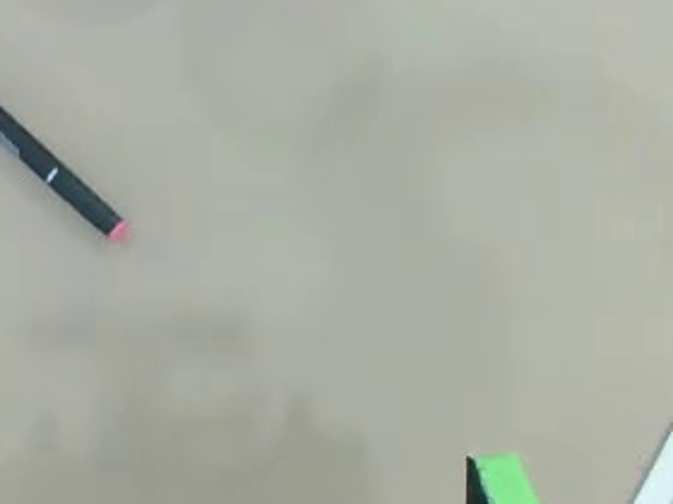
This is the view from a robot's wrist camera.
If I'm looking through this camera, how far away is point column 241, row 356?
34.1 cm
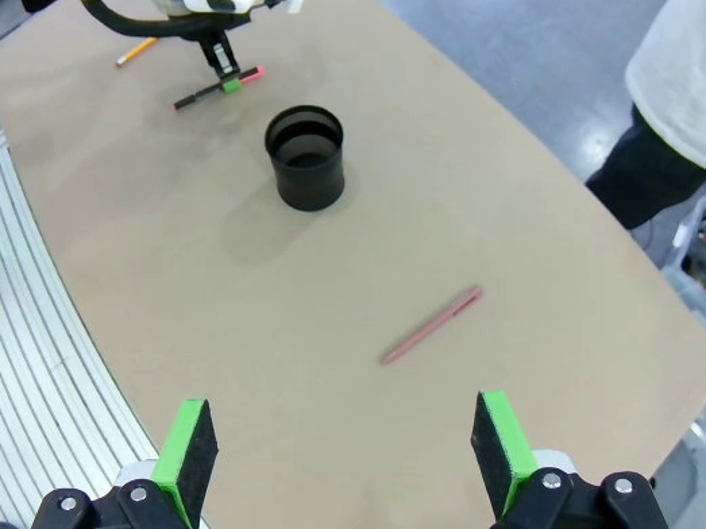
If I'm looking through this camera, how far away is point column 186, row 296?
54.3 cm
